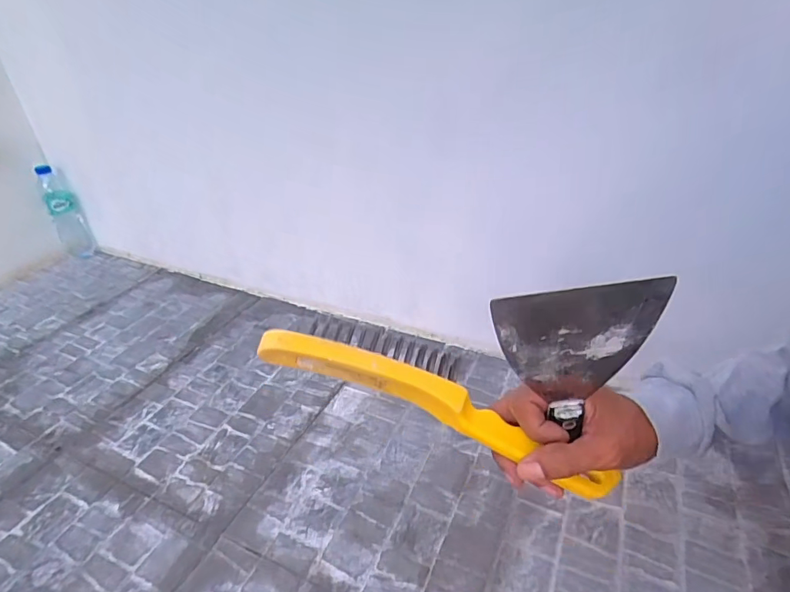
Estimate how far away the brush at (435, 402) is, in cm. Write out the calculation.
Edge pixels: (266, 331), (618, 482)
Real span parallel to the image plane: about 26.7 cm
Apparent span = sqrt((618 - 266)^2 + (482 - 331)^2) = 383 px
Focal length: about 460 px
Distance from the camera = focal length * real span / apparent span = 460 * 26.7 / 383 = 32.1 cm
